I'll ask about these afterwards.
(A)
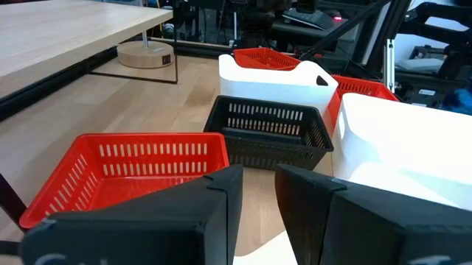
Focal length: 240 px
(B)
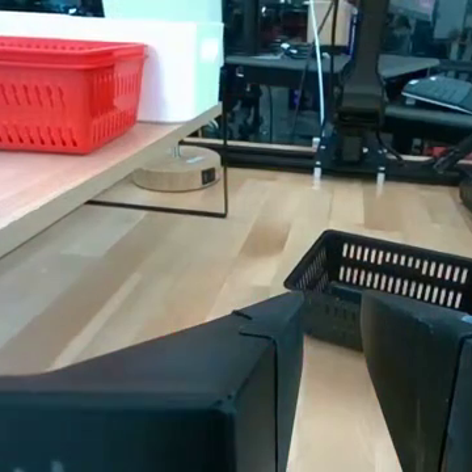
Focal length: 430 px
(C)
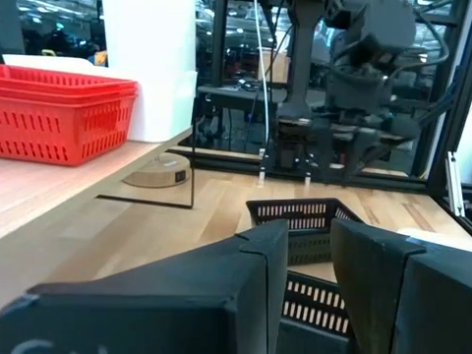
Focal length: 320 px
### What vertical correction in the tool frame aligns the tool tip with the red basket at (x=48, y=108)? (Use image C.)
Up 2.1cm.

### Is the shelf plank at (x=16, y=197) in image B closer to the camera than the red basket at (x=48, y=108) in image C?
Yep.

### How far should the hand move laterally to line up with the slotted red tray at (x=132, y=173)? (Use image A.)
Left 14.4cm.

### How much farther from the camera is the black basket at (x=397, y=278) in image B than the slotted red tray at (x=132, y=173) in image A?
14.2cm.

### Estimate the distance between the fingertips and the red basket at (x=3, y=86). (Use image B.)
27.8cm.

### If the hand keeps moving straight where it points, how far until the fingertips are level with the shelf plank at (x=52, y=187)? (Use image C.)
13.7cm.

